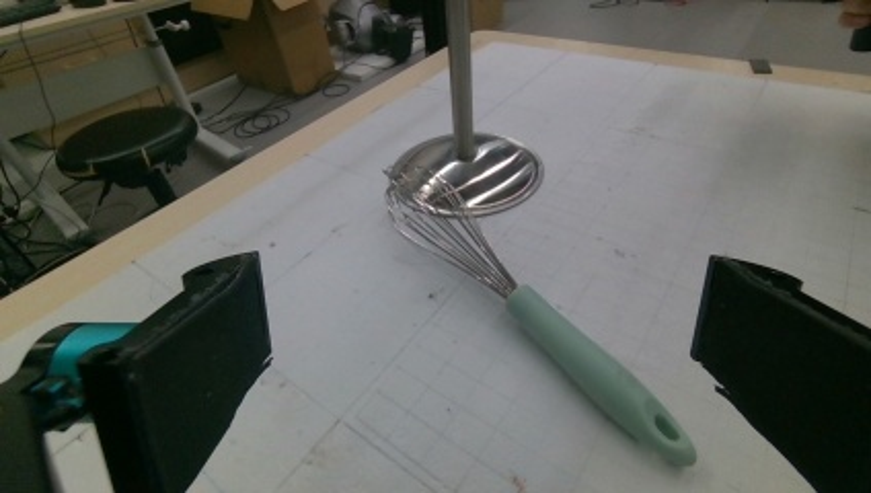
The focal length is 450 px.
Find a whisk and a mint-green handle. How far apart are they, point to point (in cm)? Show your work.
Whisk: pixel (448, 237), depth ~ 36.9 cm
Mint-green handle: pixel (596, 372), depth ~ 24.2 cm
Offset in the image plane ~ 10.8 cm
Depth offset = 36.9 - 24.2 = 12.7 cm
Total distance = sqrt(offset in the image plane**2 + depth offset**2) = sqrt(10.8**2 + 12.7**2) = 16.7 cm
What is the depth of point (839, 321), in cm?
6.4
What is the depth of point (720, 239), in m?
0.340
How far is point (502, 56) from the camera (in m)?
0.668
